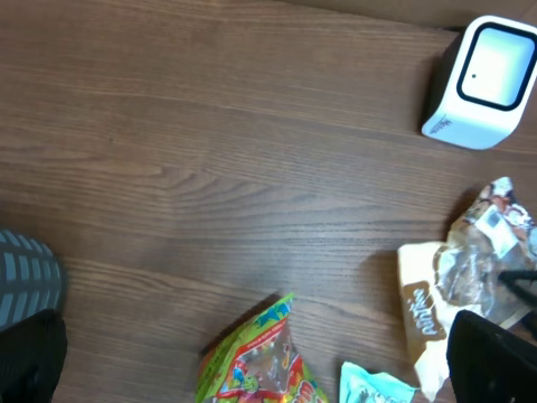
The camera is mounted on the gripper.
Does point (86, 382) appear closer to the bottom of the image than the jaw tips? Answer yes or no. Yes.
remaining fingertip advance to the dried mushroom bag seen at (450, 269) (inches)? 9.7
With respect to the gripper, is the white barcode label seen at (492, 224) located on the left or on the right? right
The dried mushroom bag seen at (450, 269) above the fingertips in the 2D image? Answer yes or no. Yes.
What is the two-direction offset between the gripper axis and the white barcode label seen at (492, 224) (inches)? right by 10.6; down by 5.0
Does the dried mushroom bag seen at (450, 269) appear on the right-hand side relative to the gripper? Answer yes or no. Yes.
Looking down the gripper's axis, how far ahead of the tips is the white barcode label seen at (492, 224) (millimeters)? 281
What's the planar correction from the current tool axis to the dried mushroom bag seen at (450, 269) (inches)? right by 8.4; down by 6.4
